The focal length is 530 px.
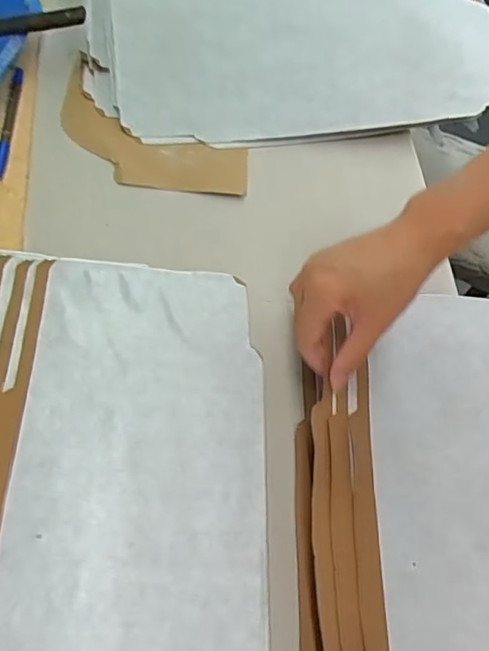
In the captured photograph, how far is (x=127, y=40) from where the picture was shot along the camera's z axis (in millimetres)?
522

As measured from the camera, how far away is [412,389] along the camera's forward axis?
0.410 m

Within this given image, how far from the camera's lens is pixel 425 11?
1.884 feet

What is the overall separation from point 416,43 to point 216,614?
1.815ft

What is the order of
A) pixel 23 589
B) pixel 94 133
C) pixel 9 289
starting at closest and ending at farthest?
pixel 23 589, pixel 9 289, pixel 94 133

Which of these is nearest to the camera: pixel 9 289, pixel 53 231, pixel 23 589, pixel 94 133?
pixel 23 589

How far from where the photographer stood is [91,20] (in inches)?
21.27

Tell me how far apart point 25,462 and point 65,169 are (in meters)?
0.278

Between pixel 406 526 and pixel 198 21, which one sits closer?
pixel 406 526

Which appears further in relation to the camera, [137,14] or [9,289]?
[137,14]

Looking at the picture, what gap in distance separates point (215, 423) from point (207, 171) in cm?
25.1

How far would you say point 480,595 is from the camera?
0.346 m

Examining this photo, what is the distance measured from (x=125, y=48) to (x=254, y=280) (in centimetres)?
26.6

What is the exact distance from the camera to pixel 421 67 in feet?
1.783

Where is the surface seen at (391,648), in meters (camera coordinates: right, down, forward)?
(0.091, 0.199, 0.319)

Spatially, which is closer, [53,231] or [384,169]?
[53,231]

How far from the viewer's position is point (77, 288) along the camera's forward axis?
1.409 feet

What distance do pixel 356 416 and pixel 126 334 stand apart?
0.618 ft

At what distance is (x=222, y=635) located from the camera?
33.0 cm

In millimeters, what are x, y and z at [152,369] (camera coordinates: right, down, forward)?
(-71, 34, 408)

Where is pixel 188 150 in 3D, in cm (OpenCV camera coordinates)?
(-5.5, -17.0, 52.3)

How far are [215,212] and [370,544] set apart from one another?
1.015 feet

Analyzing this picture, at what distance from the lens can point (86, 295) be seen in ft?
1.403
